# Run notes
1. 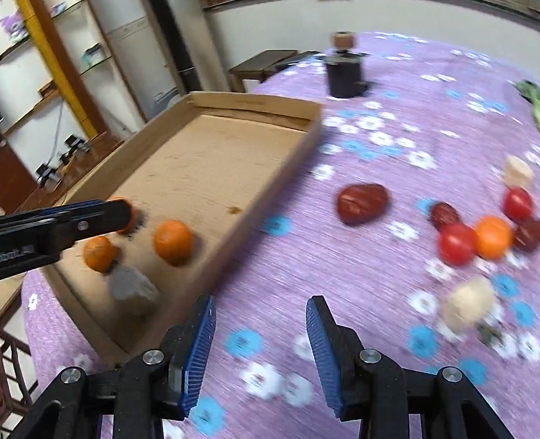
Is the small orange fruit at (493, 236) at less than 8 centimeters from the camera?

no

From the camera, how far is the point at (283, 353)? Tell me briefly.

Approximately 16.5 centimeters.

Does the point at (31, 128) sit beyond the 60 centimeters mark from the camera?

yes

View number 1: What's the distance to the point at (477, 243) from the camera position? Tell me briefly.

Estimated at 16.3 centimeters.

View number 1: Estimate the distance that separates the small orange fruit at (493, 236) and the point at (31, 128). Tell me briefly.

About 217.4 centimeters, straight-line.

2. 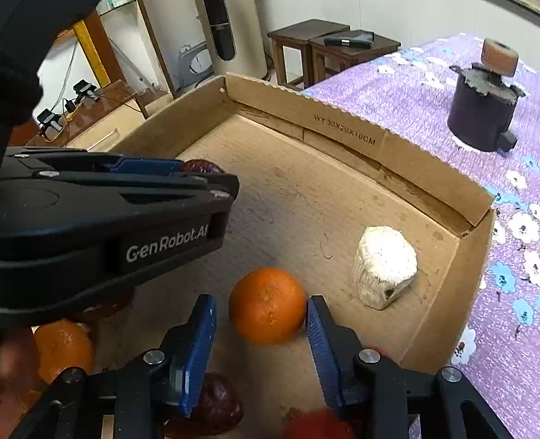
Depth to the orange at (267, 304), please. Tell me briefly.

Close to 10.9 centimeters.

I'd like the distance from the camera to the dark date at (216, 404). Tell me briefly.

8.8 centimeters from the camera.

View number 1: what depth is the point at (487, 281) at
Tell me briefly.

About 13.7 centimeters.

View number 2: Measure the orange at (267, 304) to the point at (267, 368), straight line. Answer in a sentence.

It's about 3.4 centimeters.

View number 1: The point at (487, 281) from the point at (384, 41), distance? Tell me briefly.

Looks like 59.8 centimeters.

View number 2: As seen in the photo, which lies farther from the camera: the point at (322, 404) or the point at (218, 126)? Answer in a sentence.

The point at (218, 126) is more distant.

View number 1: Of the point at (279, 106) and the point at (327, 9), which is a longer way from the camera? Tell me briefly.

The point at (327, 9).

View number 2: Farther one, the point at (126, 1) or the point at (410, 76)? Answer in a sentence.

The point at (126, 1) is the farther one.

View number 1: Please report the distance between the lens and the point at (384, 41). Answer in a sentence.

The depth is 52.0 centimeters.

